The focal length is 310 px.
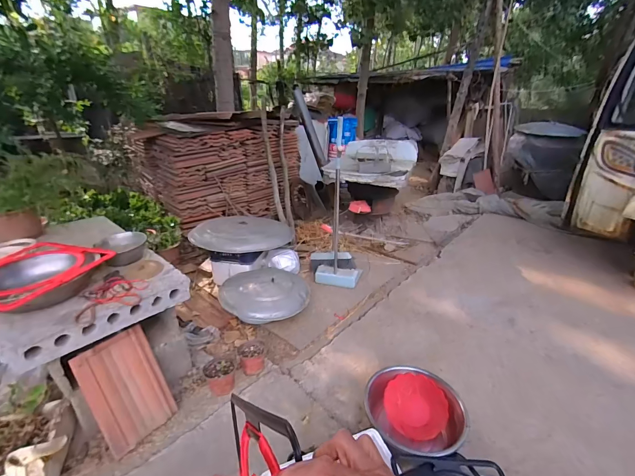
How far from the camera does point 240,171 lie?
2.557 m

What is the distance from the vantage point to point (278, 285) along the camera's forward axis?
1.566m

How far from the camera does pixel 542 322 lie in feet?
5.006

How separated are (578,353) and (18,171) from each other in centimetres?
251.0

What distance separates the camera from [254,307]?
4.817ft

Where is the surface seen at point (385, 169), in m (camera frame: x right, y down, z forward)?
(0.506, -0.510, 2.299)

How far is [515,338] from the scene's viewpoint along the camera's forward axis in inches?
57.32

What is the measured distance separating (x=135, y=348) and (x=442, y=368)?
3.852 feet

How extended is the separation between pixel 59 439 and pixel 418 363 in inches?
49.38

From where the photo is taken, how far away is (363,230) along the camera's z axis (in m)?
2.748

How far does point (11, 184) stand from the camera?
4.190 ft

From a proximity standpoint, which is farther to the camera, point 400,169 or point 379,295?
point 400,169

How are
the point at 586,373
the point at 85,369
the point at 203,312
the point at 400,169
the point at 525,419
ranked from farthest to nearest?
1. the point at 400,169
2. the point at 203,312
3. the point at 586,373
4. the point at 525,419
5. the point at 85,369

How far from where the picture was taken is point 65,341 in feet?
2.889

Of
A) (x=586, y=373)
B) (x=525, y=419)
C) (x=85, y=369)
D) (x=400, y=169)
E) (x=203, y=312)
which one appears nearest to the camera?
(x=85, y=369)

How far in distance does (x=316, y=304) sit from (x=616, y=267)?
1.983 metres

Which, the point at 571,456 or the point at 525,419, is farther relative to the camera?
the point at 525,419

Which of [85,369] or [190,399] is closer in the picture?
[85,369]

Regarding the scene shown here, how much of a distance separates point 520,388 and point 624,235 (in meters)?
1.295

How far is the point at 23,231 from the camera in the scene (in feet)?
4.252

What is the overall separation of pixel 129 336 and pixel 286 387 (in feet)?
1.913

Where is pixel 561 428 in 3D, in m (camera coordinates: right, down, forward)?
(0.844, 0.659, 1.068)

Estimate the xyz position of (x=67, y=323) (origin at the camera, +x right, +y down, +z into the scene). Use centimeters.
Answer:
(-69.2, 23.6, 88.2)
